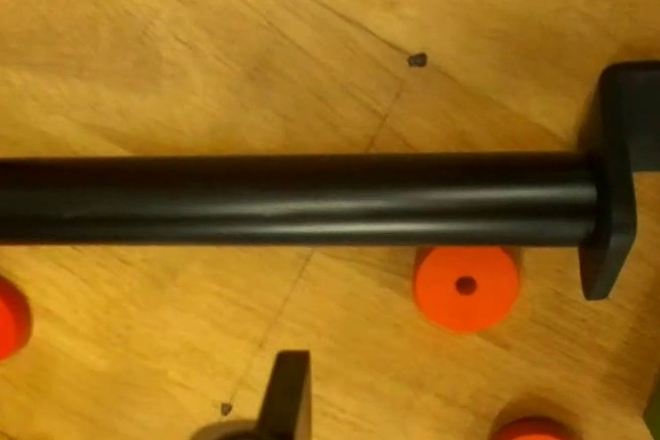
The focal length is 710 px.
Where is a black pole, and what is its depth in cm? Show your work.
Location: (400, 199)
Opposite edges: (171, 158), (171, 243)
Apparent span = 243 - 158 = 85 px
Real span: about 2.6 cm
Depth = focal length * real span / apparent span = 710 * 2.6 / 85 = 21.7 cm
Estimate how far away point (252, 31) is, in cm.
23.1
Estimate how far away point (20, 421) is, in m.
0.296
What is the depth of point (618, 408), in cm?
27.3
